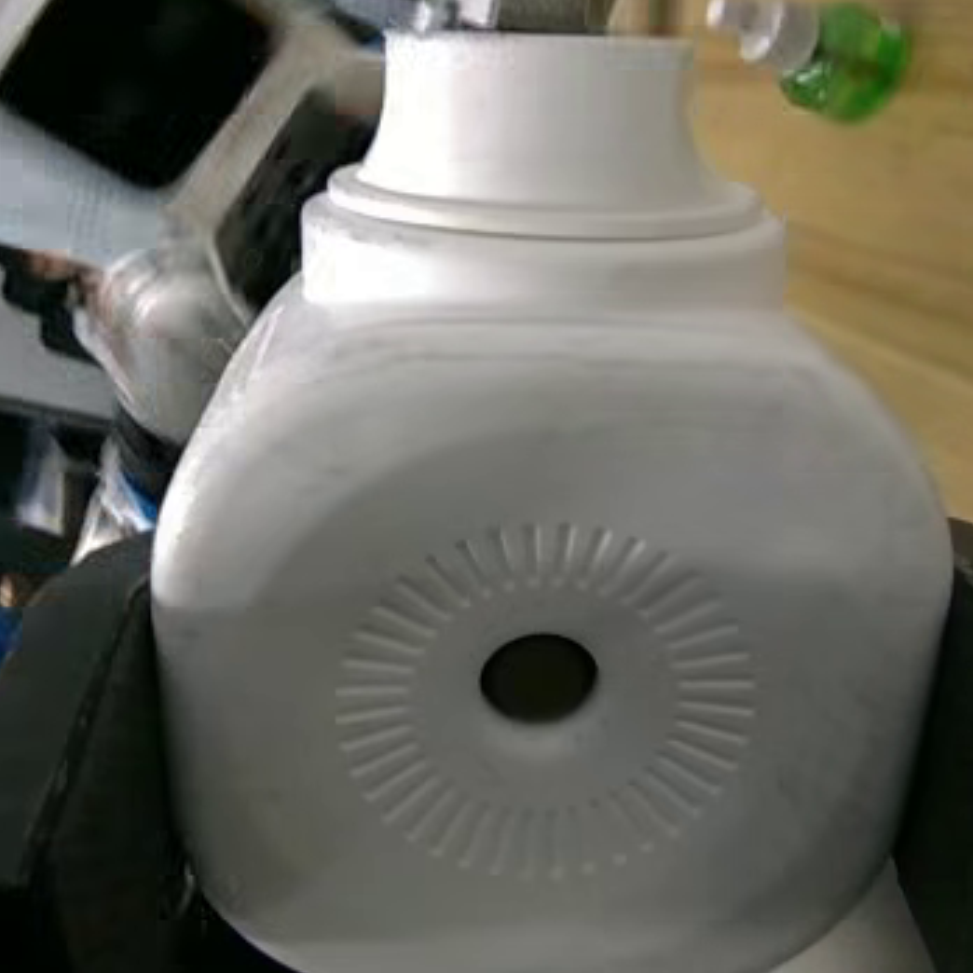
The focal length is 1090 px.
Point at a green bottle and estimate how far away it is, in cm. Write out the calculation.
Pixel: (837, 57)
Opposite edges: (711, 8), (898, 83)
Size in the image = sqrt((898 - 711)^2 + (83 - 8)^2) = 201 px
Physical size ≈ 8.1 cm
Depth = focal length * physical size / size in the image = 1090 * 8.1 / 201 = 43.9 cm
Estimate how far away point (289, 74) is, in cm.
19.6
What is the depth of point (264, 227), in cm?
20.3
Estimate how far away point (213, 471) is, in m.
0.073
